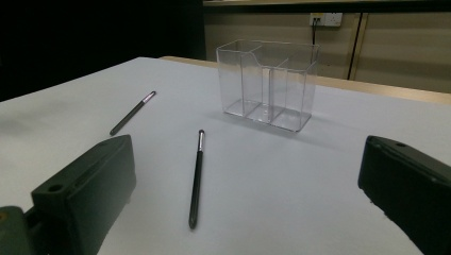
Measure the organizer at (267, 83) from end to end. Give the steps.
Physical size ≈ 13.1 cm
Edges: (219, 80), (314, 89)
Size in pixels = √((314 − 219)² + (89 − 80)²) = 95 px
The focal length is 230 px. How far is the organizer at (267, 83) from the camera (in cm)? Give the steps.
Distance from the camera = focal length × physical size / size in pixels = 230 × 13.1 / 95 = 31.7 cm
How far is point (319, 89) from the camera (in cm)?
41.5
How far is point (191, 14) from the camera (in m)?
1.390
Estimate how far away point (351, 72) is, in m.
1.408
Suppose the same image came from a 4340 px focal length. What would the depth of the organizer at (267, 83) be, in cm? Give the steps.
Distance from the camera = focal length × physical size / size in pixels = 4340 × 13.1 / 95 = 598.5 cm
